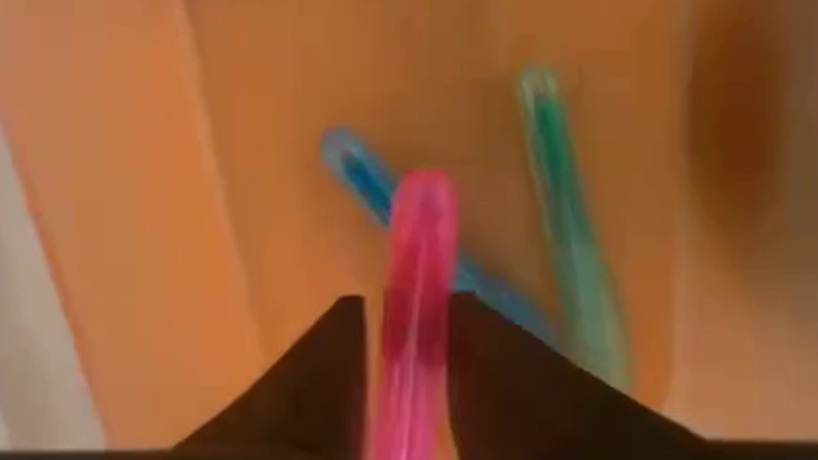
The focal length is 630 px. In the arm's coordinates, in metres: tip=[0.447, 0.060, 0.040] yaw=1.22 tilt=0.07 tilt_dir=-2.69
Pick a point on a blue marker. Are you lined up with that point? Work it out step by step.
Blue marker: at (356, 178)
Going straight down, the gripper lands at: (401, 235)
Error right in the image: about -0.011 m
Error up in the image: about 0.014 m
Image right, in the arm's axes = (cos(yaw), sin(yaw)) = (cos(1.22), sin(1.22)) = (0.344, 0.939)
Image up, in the arm's axes = (-sin(yaw), cos(yaw)) = (-0.939, 0.344)
Move = error right * image right + error up * image up = -0.011 * (0.344, 0.939) + 0.014 * (-0.939, 0.344) = (-0.017, -0.006) m
Goal = tip + move = (0.447, 0.060) + (-0.017, -0.006) = (0.430, 0.054) m
Length of the move = sqrt((-0.017)^2 + (-0.006)^2) = 0.018 m
Lined up (within 0.02 m)? 0.018 < 0.02, so yes
